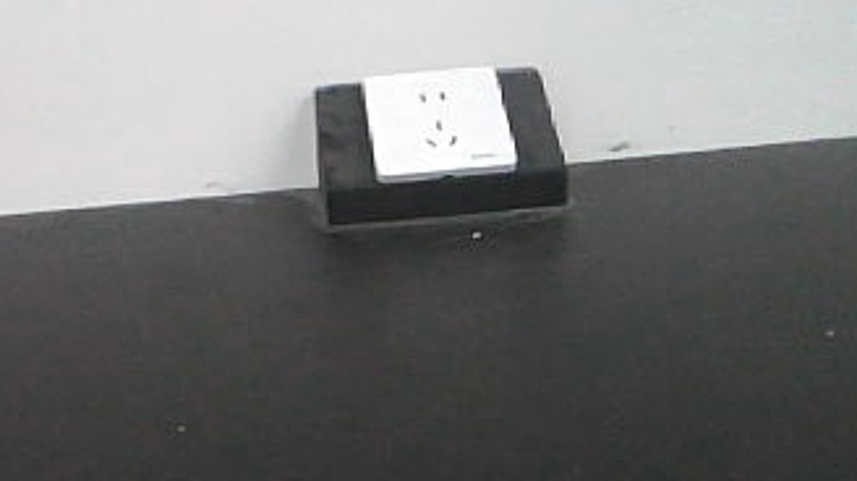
Tell me the width of the wall socket in the real world. Answer in meters.
Answer:
approx. 0.084 metres
